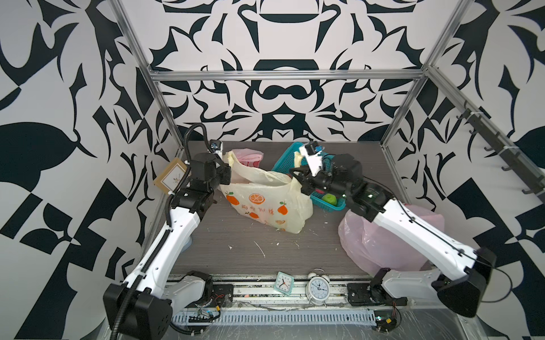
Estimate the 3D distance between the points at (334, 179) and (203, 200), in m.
0.328
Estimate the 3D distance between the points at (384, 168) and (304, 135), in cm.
45.9
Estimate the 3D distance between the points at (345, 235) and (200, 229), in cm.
58.3
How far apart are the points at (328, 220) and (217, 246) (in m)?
0.474
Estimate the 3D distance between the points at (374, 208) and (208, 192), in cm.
40.8
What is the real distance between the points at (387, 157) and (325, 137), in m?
0.368
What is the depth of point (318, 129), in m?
1.211
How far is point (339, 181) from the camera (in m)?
0.533
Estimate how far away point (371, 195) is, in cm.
50.8
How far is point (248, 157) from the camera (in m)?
0.934
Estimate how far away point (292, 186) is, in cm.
69.0
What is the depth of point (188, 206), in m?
0.511
